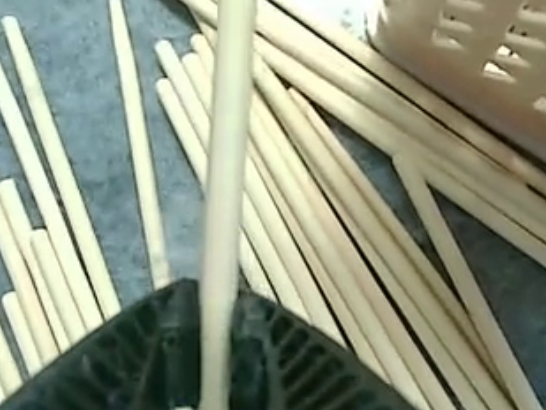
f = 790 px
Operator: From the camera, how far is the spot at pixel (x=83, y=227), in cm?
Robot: 24.0cm
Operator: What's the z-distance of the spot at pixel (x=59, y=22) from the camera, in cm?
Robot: 25.2cm
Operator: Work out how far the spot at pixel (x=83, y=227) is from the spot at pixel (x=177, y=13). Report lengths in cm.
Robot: 7.3cm
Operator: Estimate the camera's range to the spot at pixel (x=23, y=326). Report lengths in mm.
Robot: 237mm
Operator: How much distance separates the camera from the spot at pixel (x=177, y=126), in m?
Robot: 0.241m
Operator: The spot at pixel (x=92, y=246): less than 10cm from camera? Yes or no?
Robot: no
